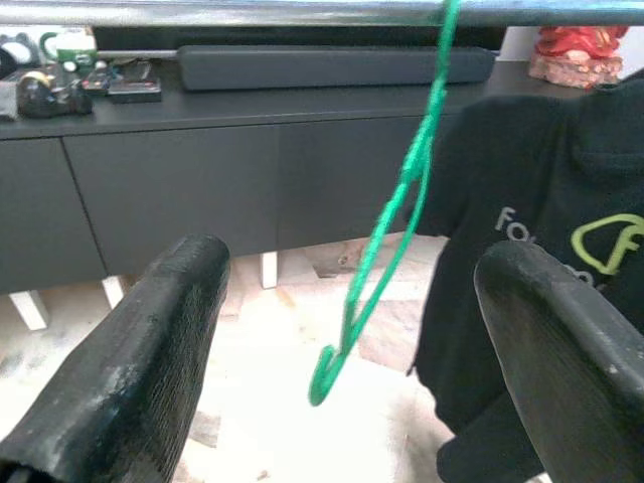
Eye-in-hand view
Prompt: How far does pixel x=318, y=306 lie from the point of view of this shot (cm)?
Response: It's about 111.3 centimetres away.

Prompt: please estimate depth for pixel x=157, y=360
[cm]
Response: Maybe 6.1 centimetres.

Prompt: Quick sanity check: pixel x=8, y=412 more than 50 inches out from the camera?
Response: nope

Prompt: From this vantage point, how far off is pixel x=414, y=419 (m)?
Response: I'd estimate 0.879 metres.

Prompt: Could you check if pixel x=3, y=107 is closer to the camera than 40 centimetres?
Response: nope

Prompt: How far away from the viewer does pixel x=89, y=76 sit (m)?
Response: The depth is 0.818 metres.

